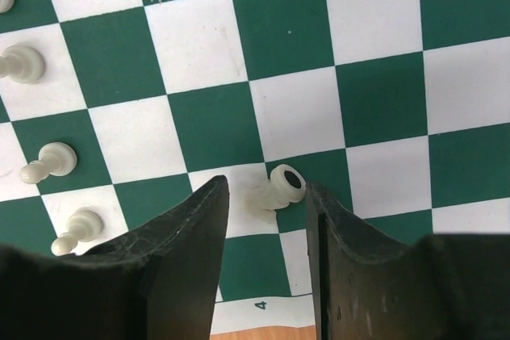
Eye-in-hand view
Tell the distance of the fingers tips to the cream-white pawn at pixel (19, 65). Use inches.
That's about 4 in.
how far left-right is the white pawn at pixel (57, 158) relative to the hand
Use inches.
Estimate: 4 in left.
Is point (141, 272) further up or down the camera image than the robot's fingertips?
Point (141, 272) is further down in the camera image.
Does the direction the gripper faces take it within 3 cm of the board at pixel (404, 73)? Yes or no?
no
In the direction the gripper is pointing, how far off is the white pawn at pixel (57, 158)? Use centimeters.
1 cm ahead.
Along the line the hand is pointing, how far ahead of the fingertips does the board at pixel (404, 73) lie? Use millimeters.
Looks like 36 mm.
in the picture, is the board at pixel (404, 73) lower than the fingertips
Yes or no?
No.
